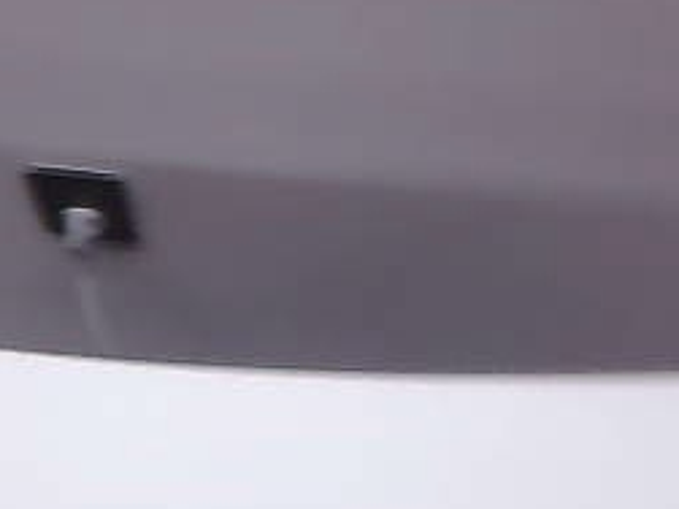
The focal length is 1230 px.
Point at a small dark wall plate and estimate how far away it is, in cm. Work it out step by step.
Location: (58, 185)
Endpoints: (33, 199), (132, 211)
Size in pixels = sqrt((132 - 33)**2 + (211 - 199)**2) = 100 px
Actual size ~ 8.7 cm
Distance = focal length * actual size / size in pixels = 1230 * 8.7 / 100 = 107.0 cm
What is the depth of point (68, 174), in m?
1.005
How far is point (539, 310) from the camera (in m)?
0.976
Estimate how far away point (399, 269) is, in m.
0.986
